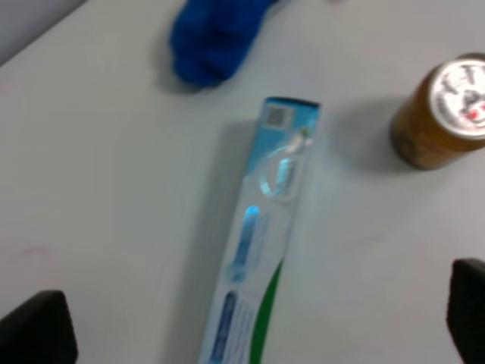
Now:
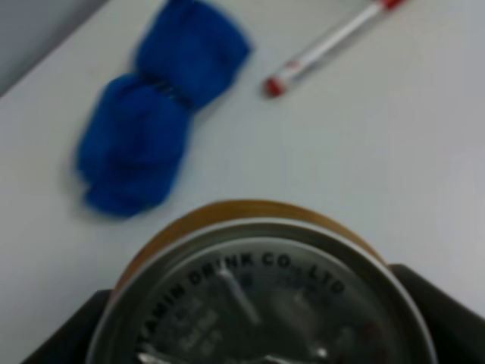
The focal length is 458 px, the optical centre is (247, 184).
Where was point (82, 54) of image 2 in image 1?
out of view
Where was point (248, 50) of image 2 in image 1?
out of view
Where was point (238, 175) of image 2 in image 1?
[298, 64]
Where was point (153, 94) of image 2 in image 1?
out of view
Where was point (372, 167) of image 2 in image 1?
[409, 64]
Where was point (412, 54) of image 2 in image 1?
out of view
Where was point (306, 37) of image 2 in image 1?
out of view
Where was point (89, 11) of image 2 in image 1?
out of view
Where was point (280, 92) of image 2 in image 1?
out of view
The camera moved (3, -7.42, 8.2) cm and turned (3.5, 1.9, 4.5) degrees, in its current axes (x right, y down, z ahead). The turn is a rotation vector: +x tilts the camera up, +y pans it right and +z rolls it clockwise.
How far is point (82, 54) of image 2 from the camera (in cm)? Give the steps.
Match in image 1: out of view, so can't triangulate
Depth by eye: about 34.6 cm
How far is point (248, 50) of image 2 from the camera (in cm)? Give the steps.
Match in image 1: out of view, so can't triangulate
Depth by eye: about 30.9 cm
